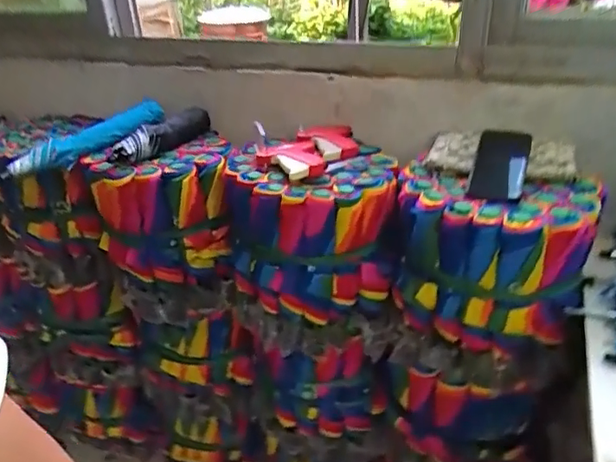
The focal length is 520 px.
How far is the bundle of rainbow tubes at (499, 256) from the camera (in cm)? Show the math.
Endpoints: (398, 215), (601, 215)
Actual size ≈ 30.5 cm
Size in the image = 601 - 398 = 203 px
Depth = focal length · actual size / size in the image = 520 · 30.5 / 203 = 78.1 cm
